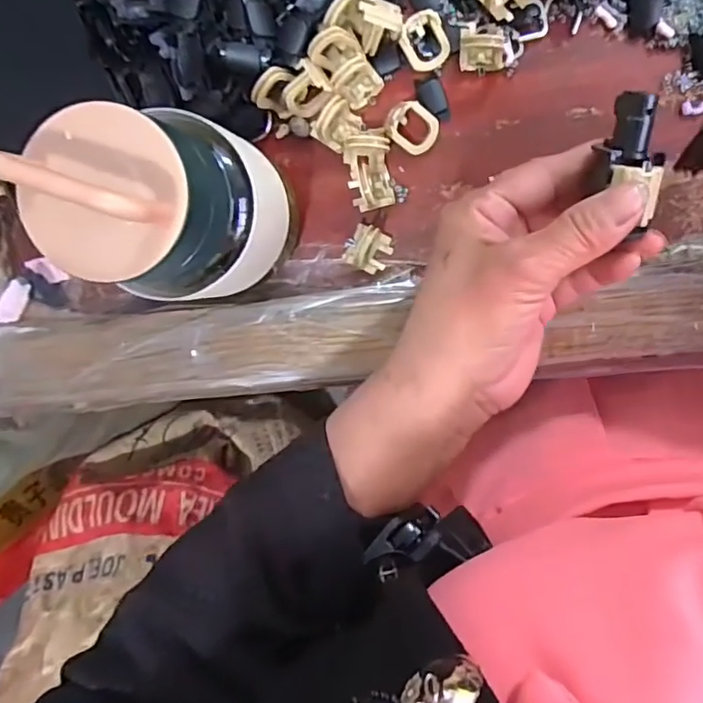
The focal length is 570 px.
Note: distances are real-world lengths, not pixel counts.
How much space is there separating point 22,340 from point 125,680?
18.2 centimetres

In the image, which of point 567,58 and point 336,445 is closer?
point 336,445

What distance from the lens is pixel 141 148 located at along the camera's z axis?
0.198 meters

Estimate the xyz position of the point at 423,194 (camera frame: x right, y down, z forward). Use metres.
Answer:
(0.038, -0.081, 0.286)

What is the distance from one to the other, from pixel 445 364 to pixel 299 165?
0.150m

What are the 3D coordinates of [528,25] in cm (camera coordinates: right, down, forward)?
(8.7, -16.1, 26.1)

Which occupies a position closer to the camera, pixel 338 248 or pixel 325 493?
pixel 325 493

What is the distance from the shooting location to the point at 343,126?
285 mm

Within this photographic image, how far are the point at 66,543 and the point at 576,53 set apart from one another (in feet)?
2.395

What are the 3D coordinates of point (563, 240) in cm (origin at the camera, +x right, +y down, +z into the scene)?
(7.5, -3.9, 19.0)

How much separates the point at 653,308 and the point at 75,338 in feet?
0.971

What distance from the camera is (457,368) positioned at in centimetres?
20.1

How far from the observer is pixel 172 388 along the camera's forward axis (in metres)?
0.307

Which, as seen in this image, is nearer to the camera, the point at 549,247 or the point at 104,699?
the point at 549,247

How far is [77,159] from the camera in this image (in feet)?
0.668

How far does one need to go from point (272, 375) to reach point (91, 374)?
0.094 m

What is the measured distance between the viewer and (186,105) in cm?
28.1

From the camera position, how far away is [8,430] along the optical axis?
1.745ft

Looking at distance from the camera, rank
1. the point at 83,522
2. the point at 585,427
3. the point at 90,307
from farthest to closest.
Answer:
1. the point at 83,522
2. the point at 90,307
3. the point at 585,427

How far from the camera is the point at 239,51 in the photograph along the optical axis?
0.886 feet

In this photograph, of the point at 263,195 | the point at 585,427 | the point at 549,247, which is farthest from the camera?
the point at 585,427

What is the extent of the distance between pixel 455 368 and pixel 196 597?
13.2cm

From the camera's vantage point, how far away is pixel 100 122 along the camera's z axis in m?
0.200
